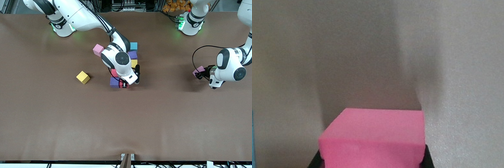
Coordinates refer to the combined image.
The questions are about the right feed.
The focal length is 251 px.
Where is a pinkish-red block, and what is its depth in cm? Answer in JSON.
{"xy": [373, 154], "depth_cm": 13.5}
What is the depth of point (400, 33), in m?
0.19
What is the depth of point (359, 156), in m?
0.14
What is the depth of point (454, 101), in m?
0.19
